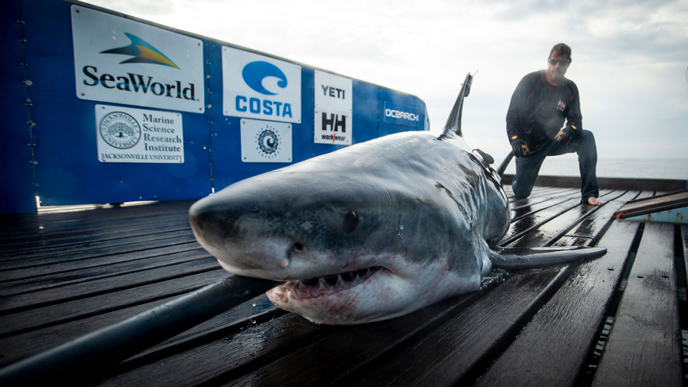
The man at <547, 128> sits 347.3 cm from the camera.
